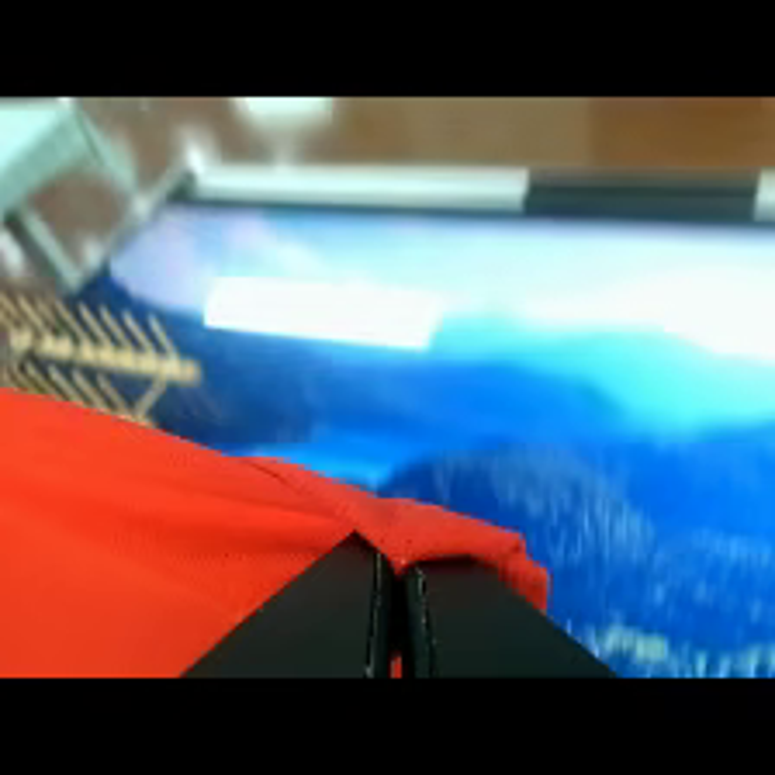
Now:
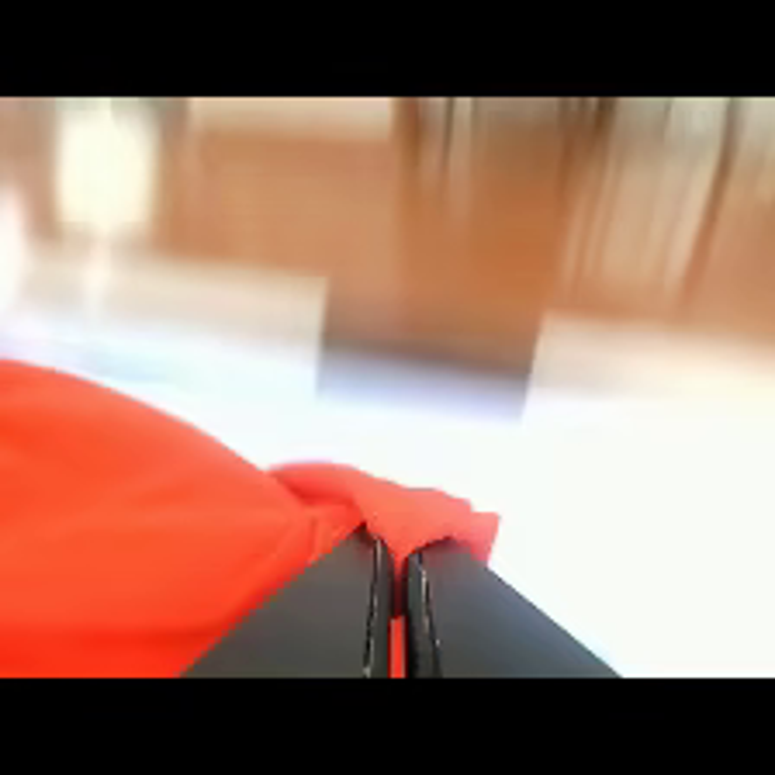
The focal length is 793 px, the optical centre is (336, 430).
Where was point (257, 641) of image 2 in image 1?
on the gripper
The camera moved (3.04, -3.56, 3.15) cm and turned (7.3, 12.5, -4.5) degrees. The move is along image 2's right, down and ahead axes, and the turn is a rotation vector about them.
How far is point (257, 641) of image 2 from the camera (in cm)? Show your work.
In image 1: it moves with the camera, so can't triangulate
Depth ≈ 11.2 cm
